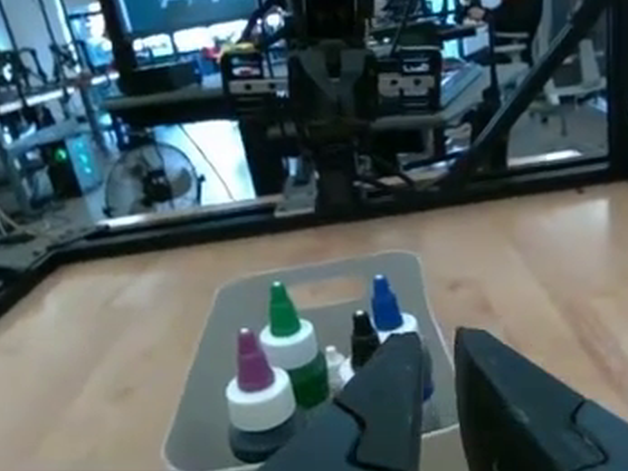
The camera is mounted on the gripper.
Input: Which one's nearer, point <279, 151> or point <60, 448>?
Output: point <60, 448>
Input: Which one's nearer, point <561, 462> or point <361, 386>?
Output: point <561, 462>
Input: Which one's nearer, point <319, 339> or point <520, 388>?
Output: point <520, 388>
